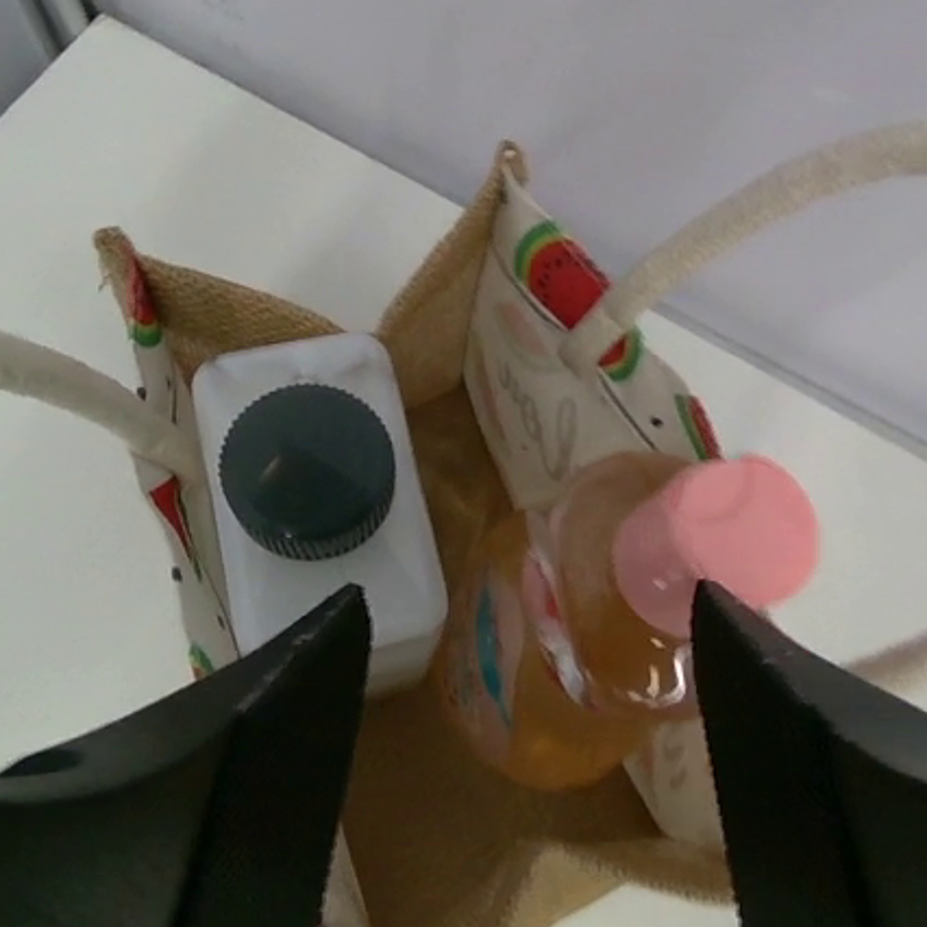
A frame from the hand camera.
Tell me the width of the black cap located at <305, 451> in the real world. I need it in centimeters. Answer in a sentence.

A grasp on the black cap located at <305, 451> requires a jaw opening of about 3.4 cm.

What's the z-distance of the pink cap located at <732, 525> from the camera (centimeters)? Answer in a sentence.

The pink cap located at <732, 525> sits 14.3 cm from the camera.

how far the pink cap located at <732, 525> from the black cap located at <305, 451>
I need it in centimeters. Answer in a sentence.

A string stretched from the pink cap located at <732, 525> to the black cap located at <305, 451> would measure 8.7 cm.

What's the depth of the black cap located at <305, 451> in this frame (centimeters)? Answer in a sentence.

The camera is separated from the black cap located at <305, 451> by 17.3 cm.

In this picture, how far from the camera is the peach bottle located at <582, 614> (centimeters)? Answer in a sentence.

The distance between the lens and the peach bottle located at <582, 614> is 17.5 cm.

